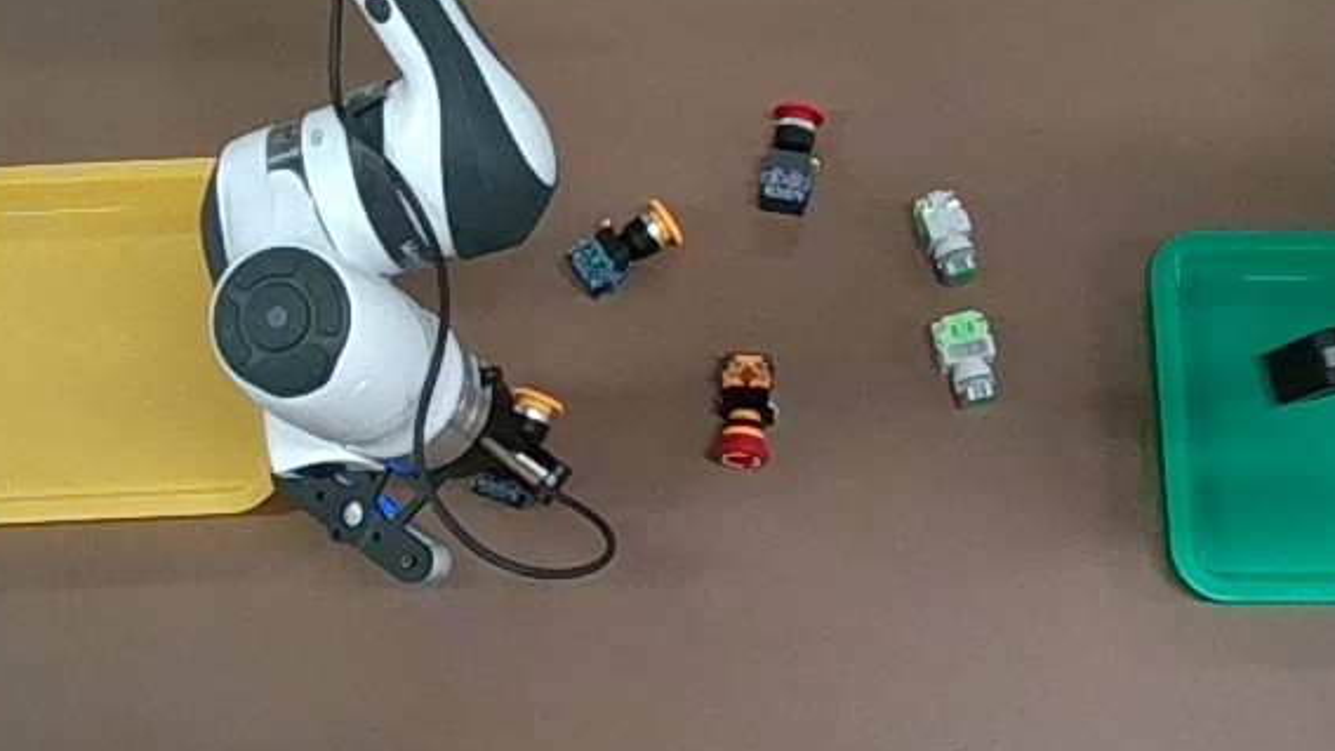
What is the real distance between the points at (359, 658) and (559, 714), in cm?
14.1
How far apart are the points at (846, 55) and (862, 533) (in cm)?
37.1
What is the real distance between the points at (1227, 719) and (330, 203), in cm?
66.6
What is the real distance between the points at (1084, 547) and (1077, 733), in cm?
12.5
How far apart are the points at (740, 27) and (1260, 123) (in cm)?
40.3
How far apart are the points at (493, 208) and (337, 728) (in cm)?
42.8
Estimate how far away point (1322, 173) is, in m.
1.145
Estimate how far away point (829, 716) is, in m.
1.018
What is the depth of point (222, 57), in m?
1.179
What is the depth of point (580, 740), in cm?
101.6
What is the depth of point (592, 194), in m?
1.144
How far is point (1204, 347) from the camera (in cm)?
109.8
